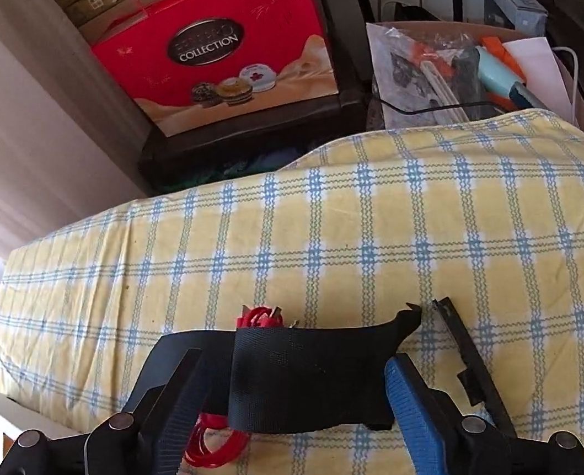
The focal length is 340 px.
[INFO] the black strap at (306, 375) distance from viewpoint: 0.113 m
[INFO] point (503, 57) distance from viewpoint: 0.421 m
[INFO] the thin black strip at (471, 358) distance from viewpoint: 0.133 m
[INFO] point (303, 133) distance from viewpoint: 0.538 m
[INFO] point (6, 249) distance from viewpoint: 0.328 m
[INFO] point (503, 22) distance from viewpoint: 0.544 m
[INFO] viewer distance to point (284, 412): 0.108 m
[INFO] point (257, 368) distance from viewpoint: 0.115 m
